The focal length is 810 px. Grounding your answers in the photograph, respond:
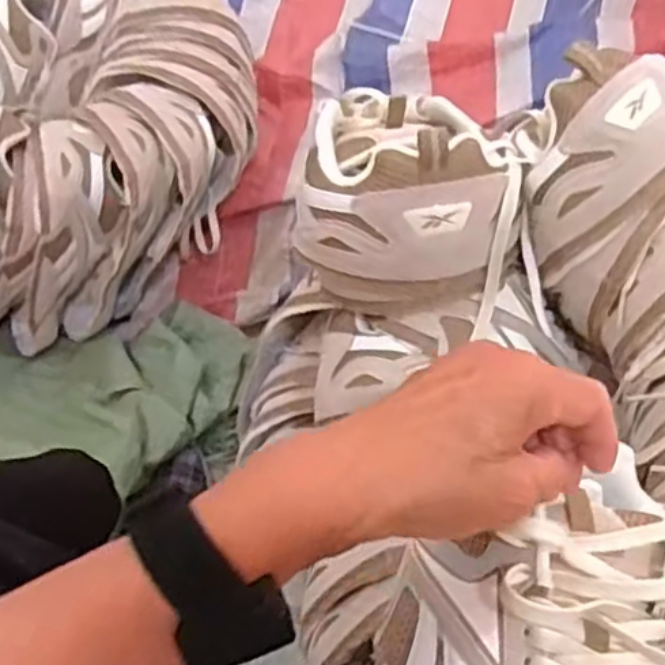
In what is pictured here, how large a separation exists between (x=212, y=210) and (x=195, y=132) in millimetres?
92

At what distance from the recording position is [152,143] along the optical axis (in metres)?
0.796

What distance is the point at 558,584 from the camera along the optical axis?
0.321m

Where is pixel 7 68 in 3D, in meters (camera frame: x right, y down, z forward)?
(-0.350, -0.287, 0.931)

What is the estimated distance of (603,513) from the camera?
359 mm

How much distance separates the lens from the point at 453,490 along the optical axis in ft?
0.907

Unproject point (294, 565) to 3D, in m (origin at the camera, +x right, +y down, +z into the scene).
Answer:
(-0.012, 0.077, 0.268)

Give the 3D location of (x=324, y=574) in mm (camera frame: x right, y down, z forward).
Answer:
(-4, 148, 498)

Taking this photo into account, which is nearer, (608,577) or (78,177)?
(608,577)

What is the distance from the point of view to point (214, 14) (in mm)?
876

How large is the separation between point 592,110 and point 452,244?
4.28 inches

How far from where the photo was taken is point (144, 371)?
0.829 metres

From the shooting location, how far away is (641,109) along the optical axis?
0.452 metres

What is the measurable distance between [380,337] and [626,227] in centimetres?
16.4

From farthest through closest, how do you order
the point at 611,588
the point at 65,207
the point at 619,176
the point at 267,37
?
the point at 267,37 > the point at 65,207 > the point at 619,176 > the point at 611,588

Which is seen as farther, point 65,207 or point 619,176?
point 65,207

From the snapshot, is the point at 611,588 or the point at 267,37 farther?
the point at 267,37

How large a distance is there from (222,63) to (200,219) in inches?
6.44

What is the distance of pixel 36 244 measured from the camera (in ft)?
2.639

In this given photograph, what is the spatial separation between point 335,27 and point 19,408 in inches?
24.64

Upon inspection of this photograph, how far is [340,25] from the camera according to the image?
42.19 inches

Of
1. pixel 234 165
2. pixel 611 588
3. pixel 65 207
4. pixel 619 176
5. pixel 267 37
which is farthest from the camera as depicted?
pixel 267 37

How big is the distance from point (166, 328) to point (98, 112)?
8.66 inches
